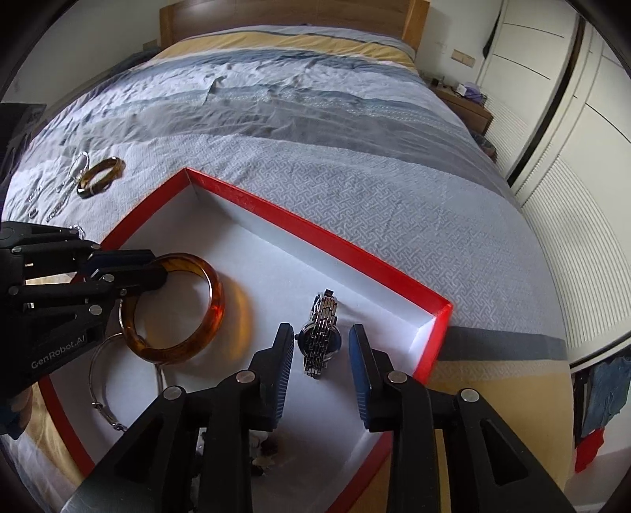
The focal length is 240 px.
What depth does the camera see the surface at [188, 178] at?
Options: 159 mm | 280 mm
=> 159 mm
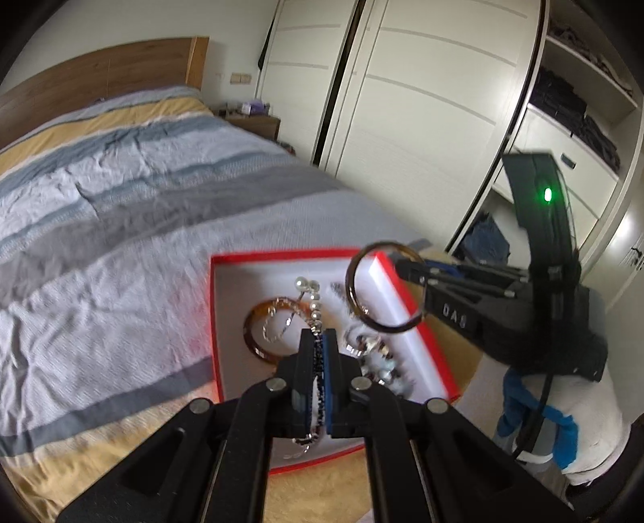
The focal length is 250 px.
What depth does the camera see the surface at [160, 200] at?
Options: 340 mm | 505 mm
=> 340 mm
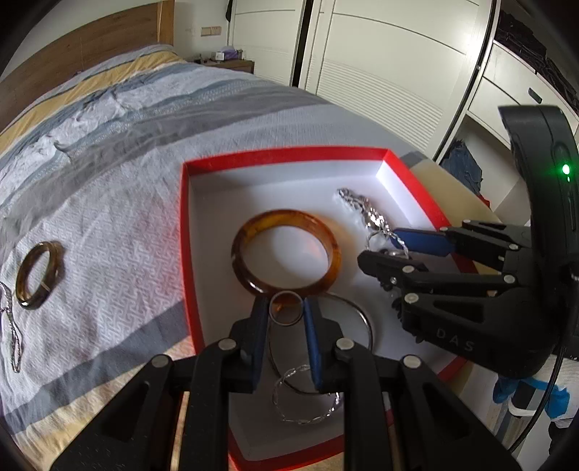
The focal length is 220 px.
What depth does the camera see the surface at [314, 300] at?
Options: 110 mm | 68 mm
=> 110 mm
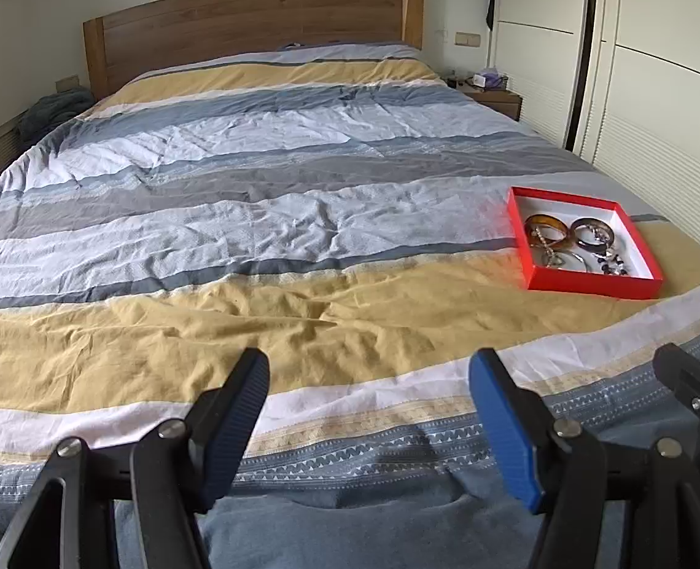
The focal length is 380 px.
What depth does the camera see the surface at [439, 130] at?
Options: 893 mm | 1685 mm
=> 893 mm
